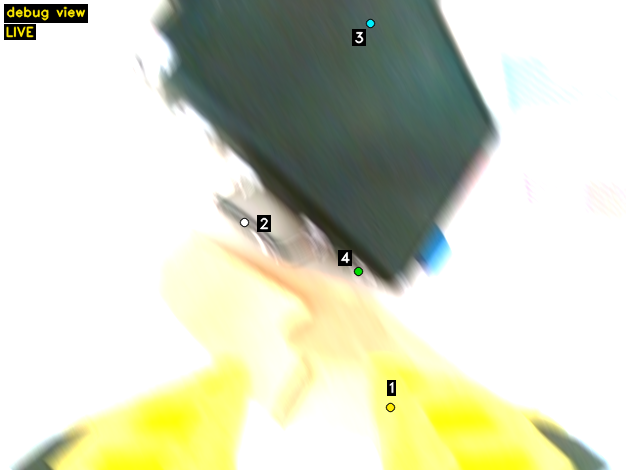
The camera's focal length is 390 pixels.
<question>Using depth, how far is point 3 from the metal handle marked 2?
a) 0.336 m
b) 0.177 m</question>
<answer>b)</answer>
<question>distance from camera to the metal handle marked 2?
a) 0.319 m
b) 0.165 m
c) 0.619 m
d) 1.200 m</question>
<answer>a)</answer>
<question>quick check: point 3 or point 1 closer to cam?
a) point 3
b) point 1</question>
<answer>b)</answer>
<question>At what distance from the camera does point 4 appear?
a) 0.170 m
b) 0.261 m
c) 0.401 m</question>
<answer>c)</answer>
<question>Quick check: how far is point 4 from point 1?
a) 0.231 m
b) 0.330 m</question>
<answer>b)</answer>
